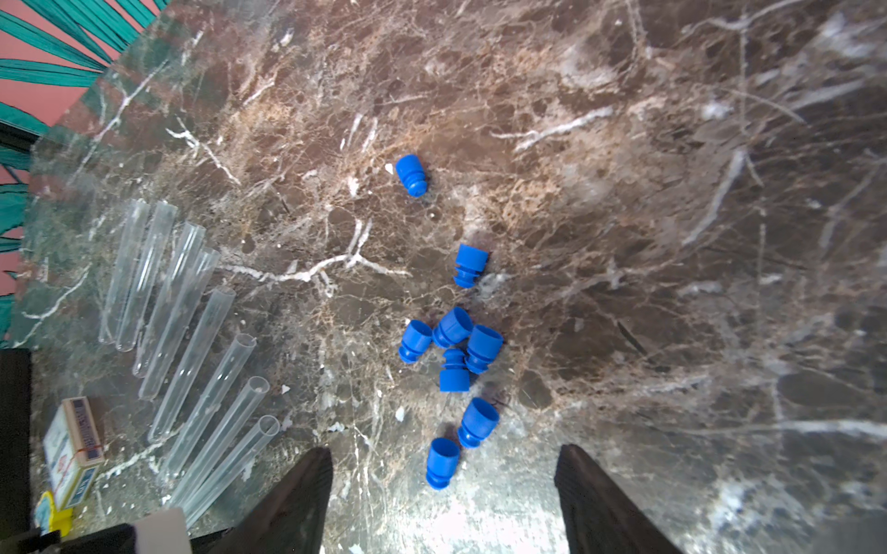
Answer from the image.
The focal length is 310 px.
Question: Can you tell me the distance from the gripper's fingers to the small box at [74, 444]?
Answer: 44.5 centimeters

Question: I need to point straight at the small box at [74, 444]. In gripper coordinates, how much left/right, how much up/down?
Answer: 37.4 centimeters left; 18.9 centimeters down

